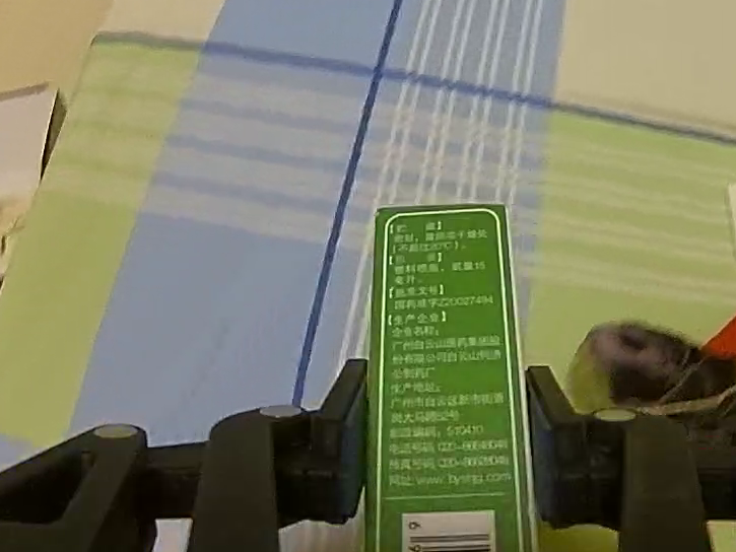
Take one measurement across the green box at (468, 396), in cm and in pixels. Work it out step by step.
True span ~ 2.6 cm
Opposite edges: (370, 398), (523, 395)
Apparent span = sqrt((523 - 370)**2 + (398 - 395)**2) = 153 px
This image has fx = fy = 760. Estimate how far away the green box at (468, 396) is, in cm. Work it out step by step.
Depth = focal length * true span / apparent span = 760 * 2.6 / 153 = 12.9 cm
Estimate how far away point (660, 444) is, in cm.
9.3
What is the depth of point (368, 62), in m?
0.311
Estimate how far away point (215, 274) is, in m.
0.262
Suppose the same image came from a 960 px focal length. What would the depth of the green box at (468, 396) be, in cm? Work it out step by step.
Depth = focal length * true span / apparent span = 960 * 2.6 / 153 = 16.3 cm
